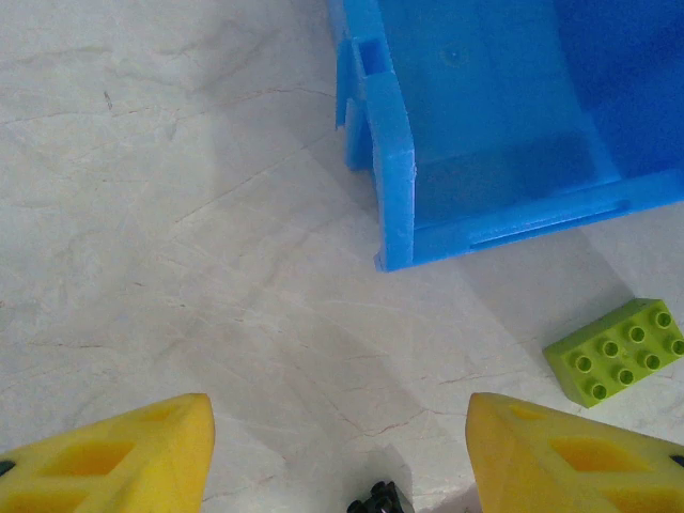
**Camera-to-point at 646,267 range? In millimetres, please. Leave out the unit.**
239

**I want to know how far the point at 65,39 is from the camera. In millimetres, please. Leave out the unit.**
242

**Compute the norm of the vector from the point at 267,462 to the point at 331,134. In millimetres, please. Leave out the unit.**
187

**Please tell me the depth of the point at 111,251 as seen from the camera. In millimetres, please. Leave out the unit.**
235

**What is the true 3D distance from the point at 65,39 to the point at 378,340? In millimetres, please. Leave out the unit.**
252

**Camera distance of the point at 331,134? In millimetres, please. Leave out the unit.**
241

